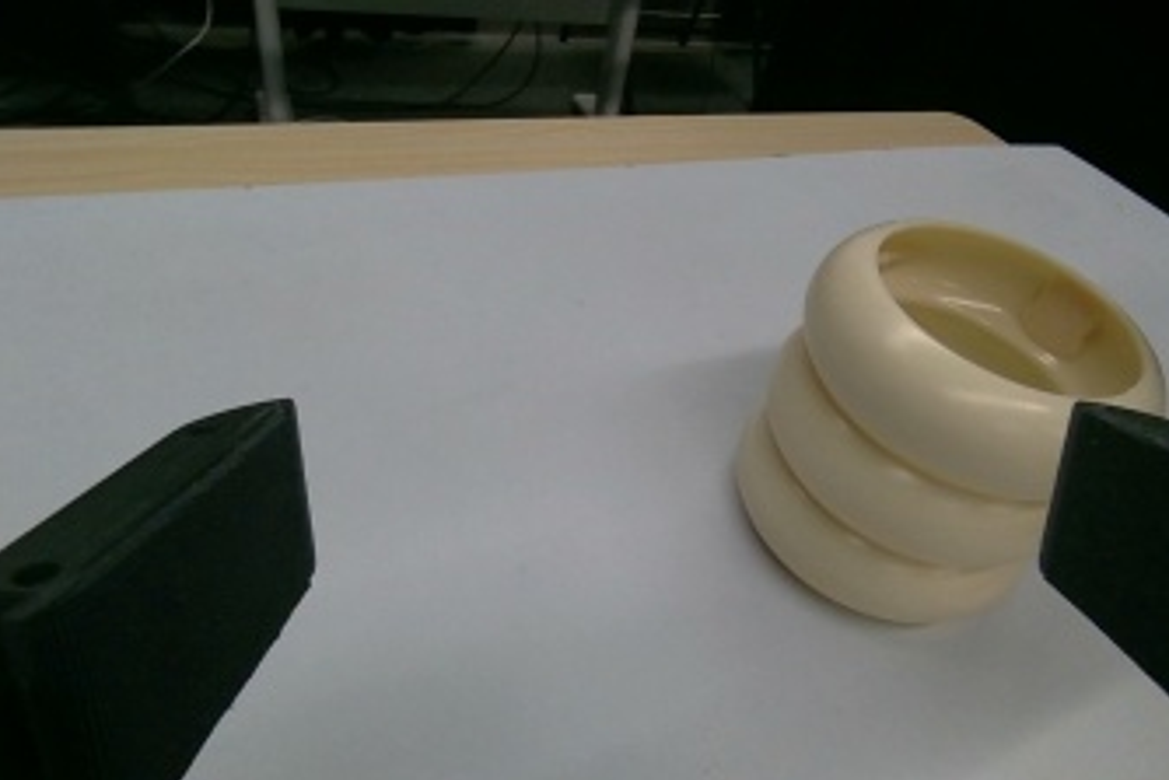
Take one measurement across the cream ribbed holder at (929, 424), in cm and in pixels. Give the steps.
Actual size ≈ 13.0 cm
Edges: (792, 572), (1056, 259)
Size in the image = sqrt((1056 - 792)^2 + (572 - 259)^2) = 409 px
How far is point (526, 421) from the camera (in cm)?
28.0
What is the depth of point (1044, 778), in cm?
22.3
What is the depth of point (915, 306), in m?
0.252
